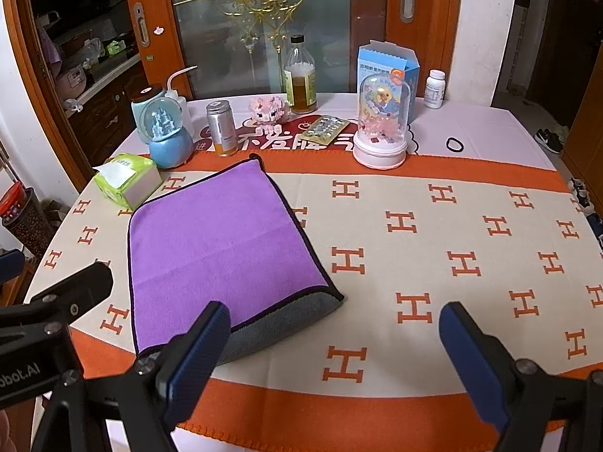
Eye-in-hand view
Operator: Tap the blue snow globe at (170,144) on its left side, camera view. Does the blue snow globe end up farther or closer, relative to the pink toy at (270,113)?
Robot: Closer
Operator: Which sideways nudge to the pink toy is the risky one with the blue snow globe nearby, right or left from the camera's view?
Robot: Left
